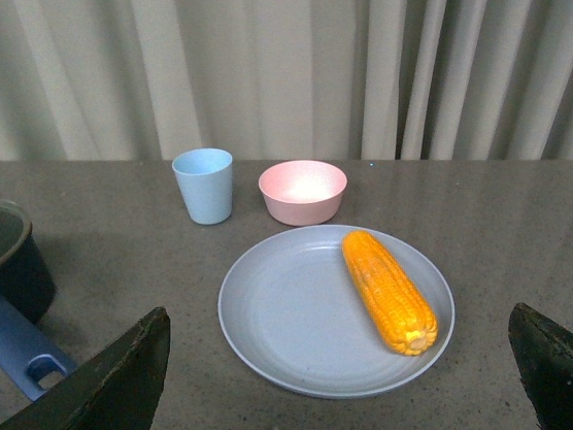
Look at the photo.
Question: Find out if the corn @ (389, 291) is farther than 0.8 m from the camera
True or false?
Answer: false

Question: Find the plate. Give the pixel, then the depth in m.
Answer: (284, 313), 0.405 m

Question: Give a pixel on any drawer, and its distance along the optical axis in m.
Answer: I don't see the drawer anywhere in the frame.

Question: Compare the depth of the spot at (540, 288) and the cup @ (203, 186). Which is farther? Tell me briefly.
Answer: The cup @ (203, 186) is the more distant one.

